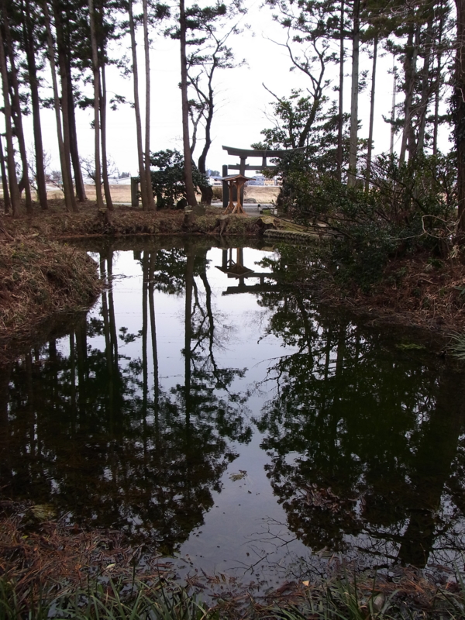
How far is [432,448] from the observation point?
396 cm

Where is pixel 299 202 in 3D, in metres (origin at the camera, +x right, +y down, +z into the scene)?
(1.24, -1.98, 9.16)

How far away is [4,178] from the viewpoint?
1903cm

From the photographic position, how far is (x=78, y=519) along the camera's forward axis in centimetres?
296

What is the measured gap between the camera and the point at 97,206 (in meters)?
20.9

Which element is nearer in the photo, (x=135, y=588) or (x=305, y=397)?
(x=135, y=588)

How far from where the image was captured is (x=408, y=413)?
15.3ft

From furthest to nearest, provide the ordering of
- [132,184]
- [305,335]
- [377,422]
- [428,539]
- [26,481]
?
[132,184], [305,335], [377,422], [26,481], [428,539]

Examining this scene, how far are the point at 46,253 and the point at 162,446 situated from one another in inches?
222

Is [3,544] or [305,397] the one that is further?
[305,397]

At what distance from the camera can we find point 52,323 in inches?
288

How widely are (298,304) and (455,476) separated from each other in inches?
225

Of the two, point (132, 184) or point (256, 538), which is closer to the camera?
point (256, 538)

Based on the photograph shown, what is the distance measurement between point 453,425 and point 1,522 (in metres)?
3.60

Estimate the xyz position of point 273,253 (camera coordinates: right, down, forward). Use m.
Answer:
(1.31, -1.80, 15.95)

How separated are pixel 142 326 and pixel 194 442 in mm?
3734

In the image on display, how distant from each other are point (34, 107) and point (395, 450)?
19.2m

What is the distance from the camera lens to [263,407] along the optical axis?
4773 millimetres

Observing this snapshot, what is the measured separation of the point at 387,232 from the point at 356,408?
4209mm

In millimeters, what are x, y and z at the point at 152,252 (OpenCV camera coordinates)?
(-2536, -1826, 15703)

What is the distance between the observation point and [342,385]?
5.34m

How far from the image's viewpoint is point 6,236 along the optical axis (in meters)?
8.41

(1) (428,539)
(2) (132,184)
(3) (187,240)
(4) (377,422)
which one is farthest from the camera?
(2) (132,184)
